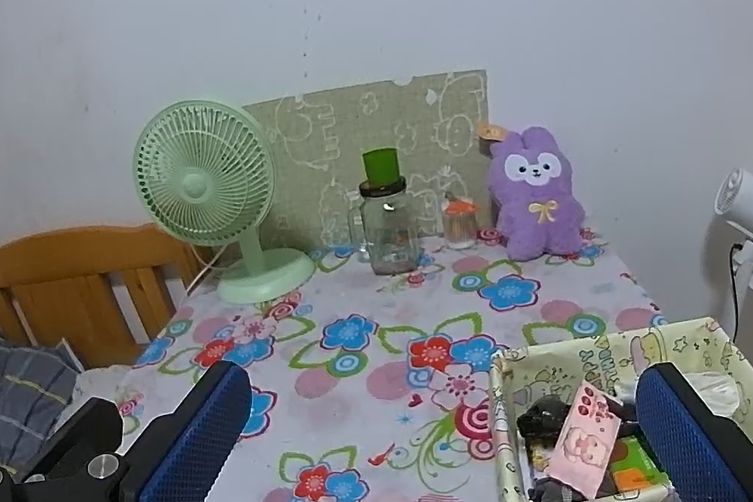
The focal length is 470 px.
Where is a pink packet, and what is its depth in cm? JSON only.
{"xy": [591, 430], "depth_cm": 28.9}
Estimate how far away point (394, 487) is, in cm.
34.9
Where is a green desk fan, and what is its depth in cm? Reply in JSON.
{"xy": [203, 163], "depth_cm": 55.6}
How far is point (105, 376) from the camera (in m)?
0.648
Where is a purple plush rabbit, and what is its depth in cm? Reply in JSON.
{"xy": [528, 174], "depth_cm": 71.2}
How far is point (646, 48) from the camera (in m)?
0.732
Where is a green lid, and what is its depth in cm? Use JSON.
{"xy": [380, 163], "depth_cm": 66.8}
